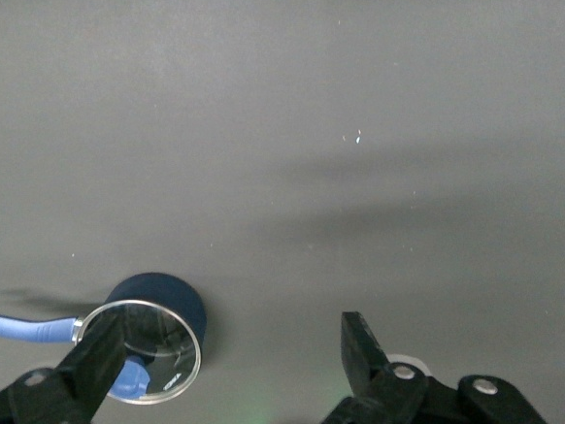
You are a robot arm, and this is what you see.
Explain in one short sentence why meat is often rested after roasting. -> Resting helps the meat hold on to its juices when it is cut.
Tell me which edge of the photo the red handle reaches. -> The handle reaches the left edge, but it is blue rather than red.
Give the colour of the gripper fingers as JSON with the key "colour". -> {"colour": "black"}
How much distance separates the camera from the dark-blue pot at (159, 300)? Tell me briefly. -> The dark-blue pot at (159, 300) appears at a camera distance of 20.2 inches.
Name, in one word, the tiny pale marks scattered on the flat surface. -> Specks
